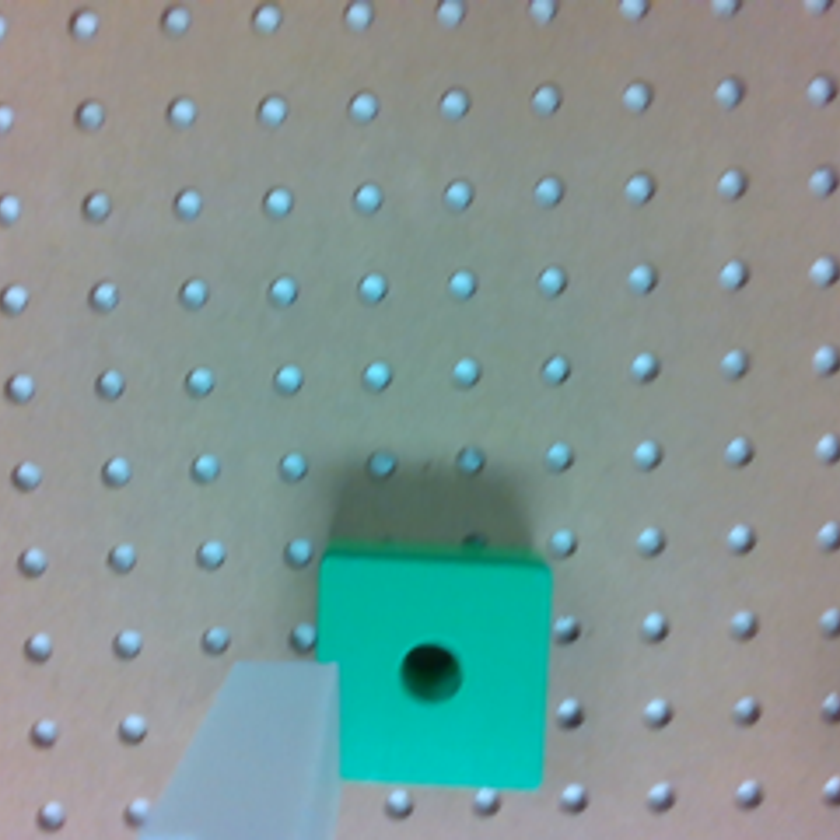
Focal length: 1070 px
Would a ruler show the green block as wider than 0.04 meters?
Yep.
